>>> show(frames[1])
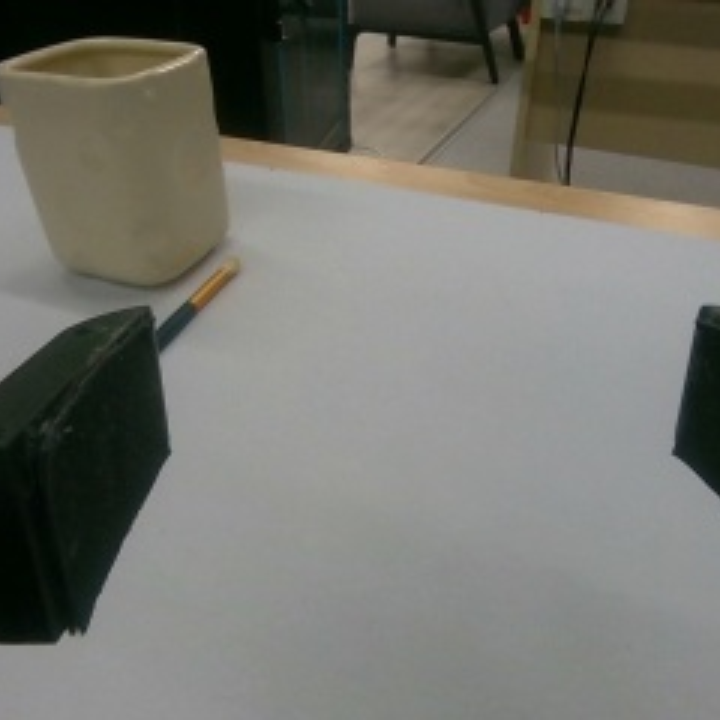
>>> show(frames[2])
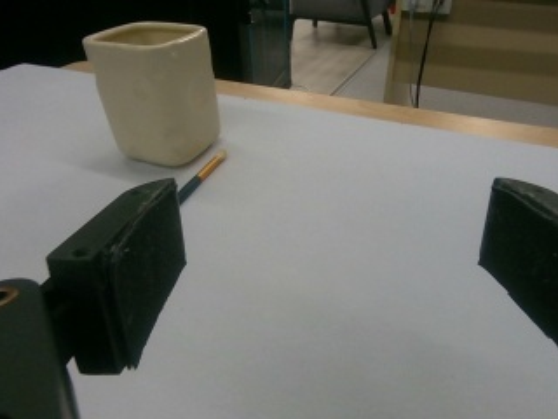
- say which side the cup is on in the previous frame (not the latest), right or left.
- Left
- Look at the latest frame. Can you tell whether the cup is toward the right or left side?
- Left
